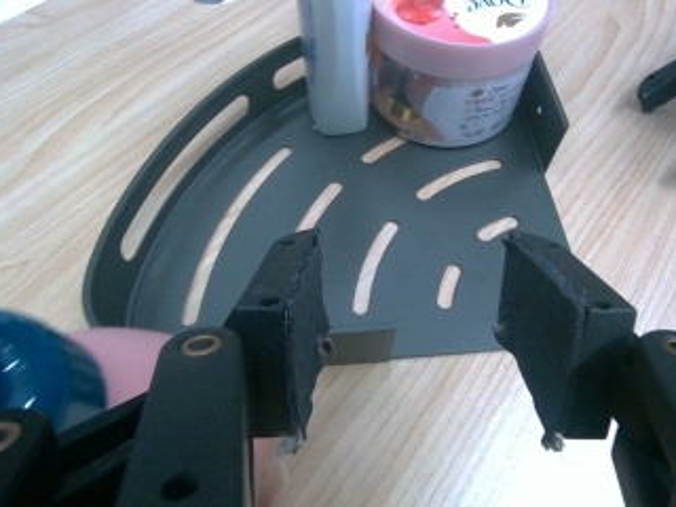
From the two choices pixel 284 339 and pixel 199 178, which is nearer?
pixel 284 339

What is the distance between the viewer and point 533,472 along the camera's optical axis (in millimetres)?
182

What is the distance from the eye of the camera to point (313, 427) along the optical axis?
196mm

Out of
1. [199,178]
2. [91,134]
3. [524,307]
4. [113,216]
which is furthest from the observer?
[91,134]

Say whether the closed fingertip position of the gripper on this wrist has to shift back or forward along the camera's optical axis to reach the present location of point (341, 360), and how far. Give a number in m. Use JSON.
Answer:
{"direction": "forward", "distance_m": 0.090}

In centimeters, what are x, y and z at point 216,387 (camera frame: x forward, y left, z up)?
(6.2, 1.6, -1.8)

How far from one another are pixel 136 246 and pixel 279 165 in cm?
8.8

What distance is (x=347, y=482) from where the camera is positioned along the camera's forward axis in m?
0.184

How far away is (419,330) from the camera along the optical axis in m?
0.215

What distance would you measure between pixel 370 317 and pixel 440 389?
0.151ft

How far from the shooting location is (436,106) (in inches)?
9.53

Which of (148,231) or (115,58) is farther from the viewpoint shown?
(115,58)

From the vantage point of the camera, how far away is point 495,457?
0.185m

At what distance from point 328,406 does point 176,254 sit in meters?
0.111

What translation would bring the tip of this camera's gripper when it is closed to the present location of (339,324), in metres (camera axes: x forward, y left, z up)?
(0.107, 0.017, -0.026)

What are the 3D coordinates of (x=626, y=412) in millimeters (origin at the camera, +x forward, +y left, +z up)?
(69, -46, -25)

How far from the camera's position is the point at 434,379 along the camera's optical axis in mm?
204

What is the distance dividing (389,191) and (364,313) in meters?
0.075

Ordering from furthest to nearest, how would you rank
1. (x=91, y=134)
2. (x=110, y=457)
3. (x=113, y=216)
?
1. (x=91, y=134)
2. (x=113, y=216)
3. (x=110, y=457)

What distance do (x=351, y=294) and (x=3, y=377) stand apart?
161 millimetres

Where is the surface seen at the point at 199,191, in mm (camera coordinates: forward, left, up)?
(261, 76, 35)

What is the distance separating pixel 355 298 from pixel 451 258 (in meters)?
0.054

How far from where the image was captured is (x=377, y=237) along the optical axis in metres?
0.243

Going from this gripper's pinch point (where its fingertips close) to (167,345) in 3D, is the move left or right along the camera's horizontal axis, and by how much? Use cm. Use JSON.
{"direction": "left", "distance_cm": 4.4}

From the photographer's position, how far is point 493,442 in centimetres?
18.8

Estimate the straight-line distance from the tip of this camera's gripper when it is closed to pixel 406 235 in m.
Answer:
0.132

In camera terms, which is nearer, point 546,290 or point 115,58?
point 546,290
